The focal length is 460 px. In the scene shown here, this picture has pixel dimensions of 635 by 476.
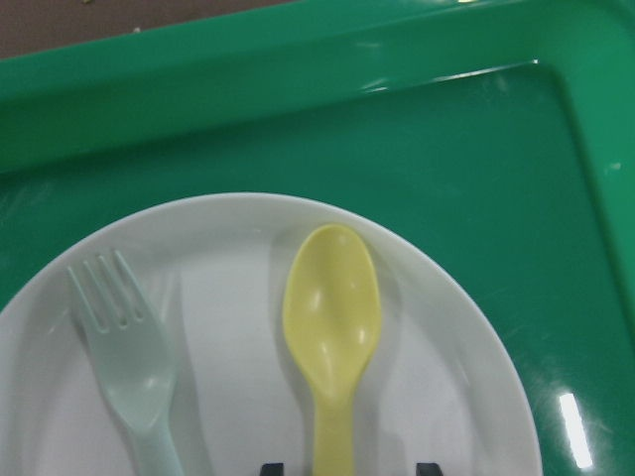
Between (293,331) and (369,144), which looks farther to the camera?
(369,144)

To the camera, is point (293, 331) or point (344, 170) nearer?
point (293, 331)

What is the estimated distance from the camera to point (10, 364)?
0.486 ft

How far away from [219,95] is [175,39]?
2.4 cm

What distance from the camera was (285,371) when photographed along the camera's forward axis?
0.161 meters

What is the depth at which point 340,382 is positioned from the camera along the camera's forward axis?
152 mm

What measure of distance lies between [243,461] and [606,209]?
16.4 centimetres

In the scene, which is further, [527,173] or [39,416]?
[527,173]

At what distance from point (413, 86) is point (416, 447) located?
0.134m

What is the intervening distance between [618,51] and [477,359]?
12.1 centimetres

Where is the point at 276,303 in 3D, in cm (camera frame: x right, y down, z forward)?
(-1.5, 2.3, 16.4)

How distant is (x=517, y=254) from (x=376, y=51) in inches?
3.62

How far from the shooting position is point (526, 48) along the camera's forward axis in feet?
0.578

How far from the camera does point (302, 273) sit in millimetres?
157

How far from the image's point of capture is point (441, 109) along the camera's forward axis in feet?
0.592

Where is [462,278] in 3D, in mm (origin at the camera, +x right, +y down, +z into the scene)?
(55, 14, 174)

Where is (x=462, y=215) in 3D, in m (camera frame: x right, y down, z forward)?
(0.056, -0.009, 0.177)

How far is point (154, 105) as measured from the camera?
158 mm

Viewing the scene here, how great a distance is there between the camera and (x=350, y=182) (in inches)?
6.92

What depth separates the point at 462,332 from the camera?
155 millimetres

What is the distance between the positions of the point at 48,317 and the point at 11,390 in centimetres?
2.6
